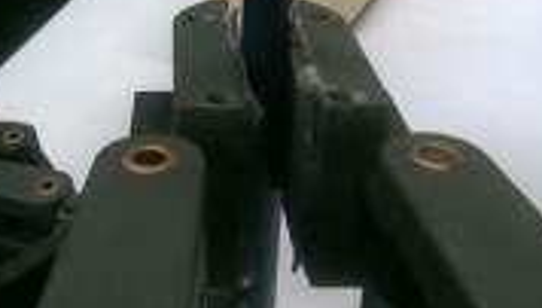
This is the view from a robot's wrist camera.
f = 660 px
nearer item, pixel [105, 80] vs pixel [400, 86]	Pixel [400, 86].
deeper of pixel [479, 16] and pixel [403, 172]	Pixel [479, 16].
camera range to pixel [342, 248]	8.6 cm.
greater camera distance (pixel [108, 10], pixel [467, 59])	Pixel [108, 10].
